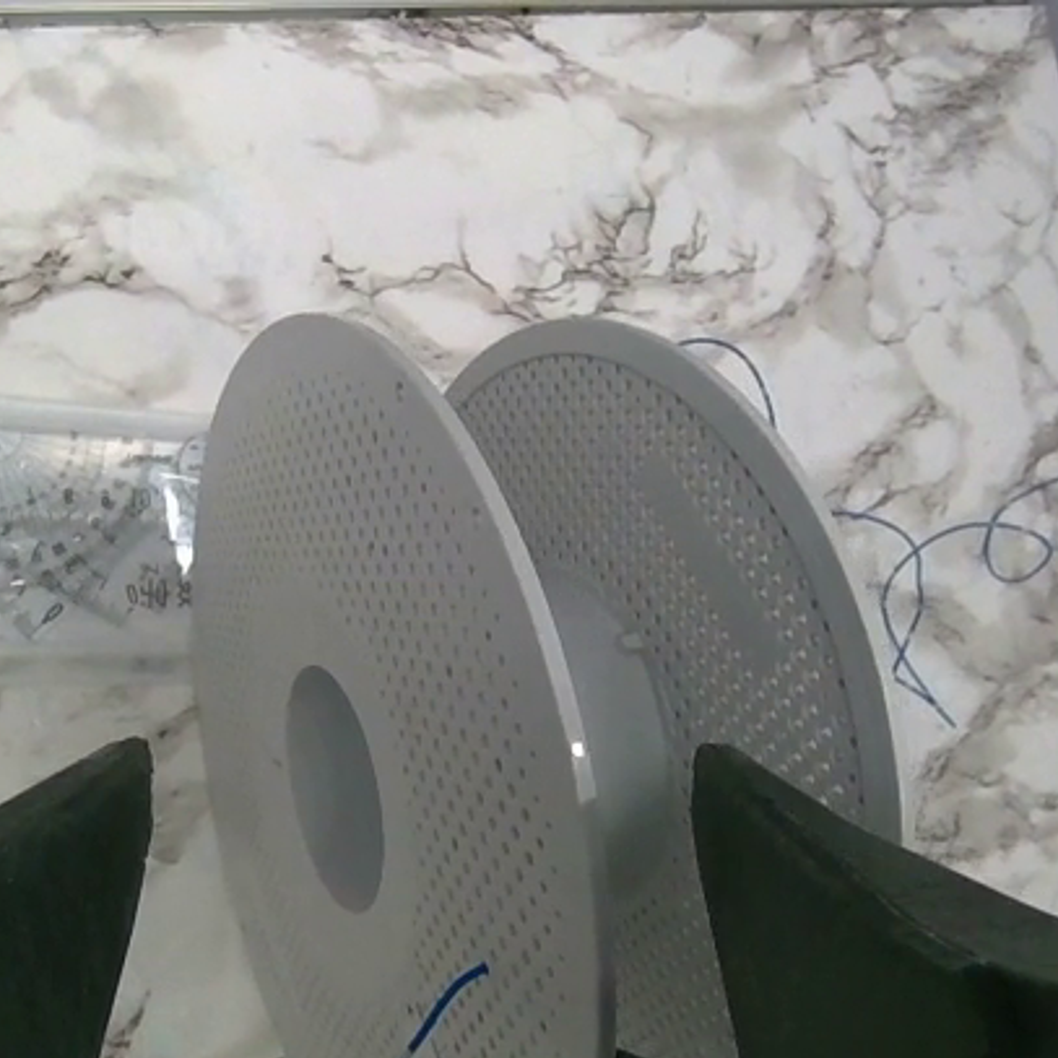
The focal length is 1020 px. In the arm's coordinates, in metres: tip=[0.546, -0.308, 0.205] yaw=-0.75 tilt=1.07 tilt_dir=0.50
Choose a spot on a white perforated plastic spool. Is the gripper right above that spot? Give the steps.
White perforated plastic spool: pixel (386, 695)
Where the gripper would land: (147, 758)
Offset right in the picture ≈ 0.011 m
Offset up in the picture ≈ 0.012 m
Picture right, in the arm's axes = (cos(yaw), sin(yaw)) = (cos(-0.75), sin(-0.75)) = (0.732, -0.682)
Picture up, in the arm's axes = (-sin(yaw), cos(yaw)) = (0.682, 0.732)
Move = offset right × picture right + offset up × picture up = 0.011 × (0.732, -0.682) + 0.012 × (0.682, 0.732) = (0.016, 0.001) m
Goal = tip + move = (0.546, -0.308) + (0.016, 0.001) = (0.562, -0.307) m
Distance to move = √(0.016² + 0.001²) = 0.016 m
Lined up (within 0.02 m)? 0.016 < 0.02, so yes
